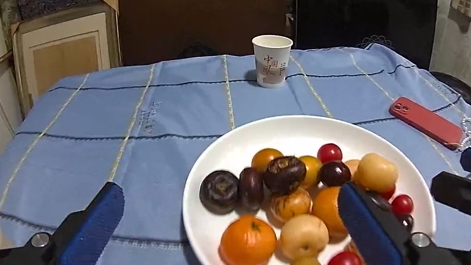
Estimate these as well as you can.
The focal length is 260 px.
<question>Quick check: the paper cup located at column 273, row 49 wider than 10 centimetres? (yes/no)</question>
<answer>no</answer>
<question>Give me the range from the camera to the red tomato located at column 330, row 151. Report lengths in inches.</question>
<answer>11.0 inches</answer>
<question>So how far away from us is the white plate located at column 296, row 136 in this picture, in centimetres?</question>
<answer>33.1 centimetres</answer>
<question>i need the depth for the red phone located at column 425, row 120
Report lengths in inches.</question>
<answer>14.3 inches</answer>
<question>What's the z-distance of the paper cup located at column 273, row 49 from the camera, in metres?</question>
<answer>0.430 metres</answer>
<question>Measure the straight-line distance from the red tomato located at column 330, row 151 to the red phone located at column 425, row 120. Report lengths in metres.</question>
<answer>0.241 metres</answer>
